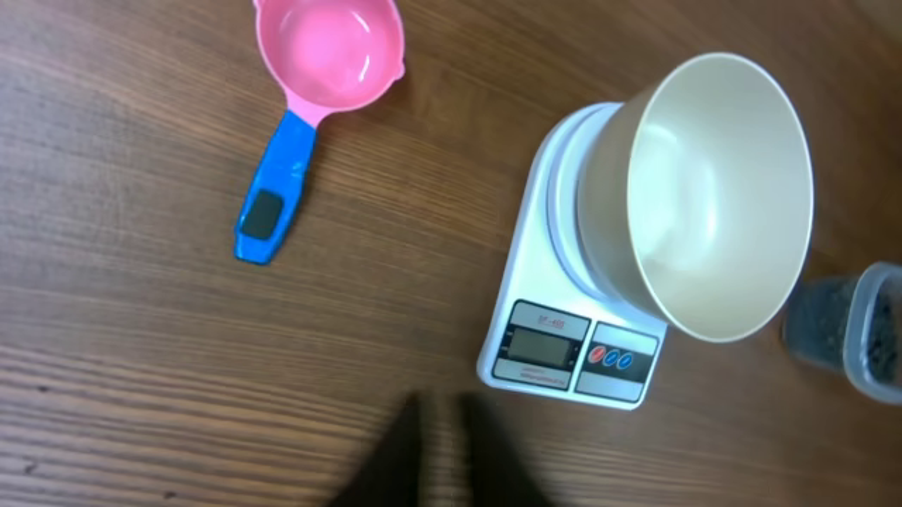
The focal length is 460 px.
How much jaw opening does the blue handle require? ~25 mm.
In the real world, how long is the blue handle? ~80 mm.
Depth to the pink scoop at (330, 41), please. ~261 mm.
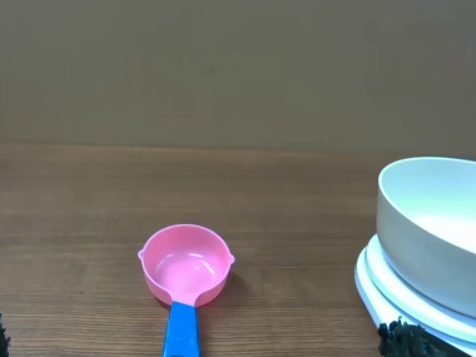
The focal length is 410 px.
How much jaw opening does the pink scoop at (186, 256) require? ~76 mm.
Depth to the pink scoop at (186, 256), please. ~369 mm.
